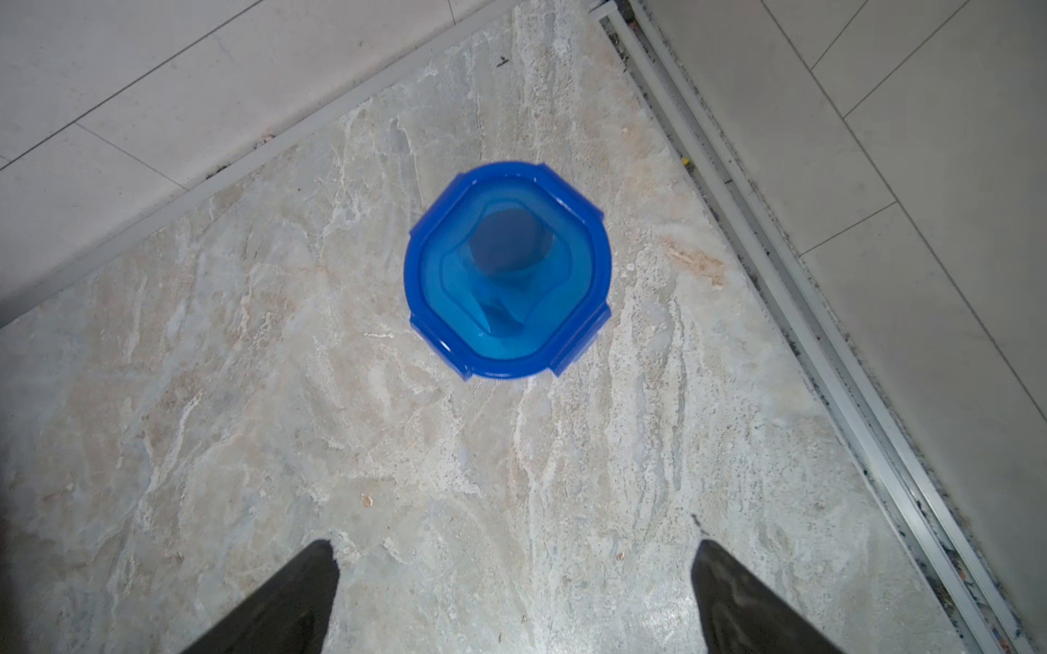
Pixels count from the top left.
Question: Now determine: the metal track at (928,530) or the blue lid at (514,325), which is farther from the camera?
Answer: The metal track

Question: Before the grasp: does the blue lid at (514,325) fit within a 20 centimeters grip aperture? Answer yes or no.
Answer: Yes

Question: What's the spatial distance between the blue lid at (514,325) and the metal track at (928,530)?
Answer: 351 millimeters

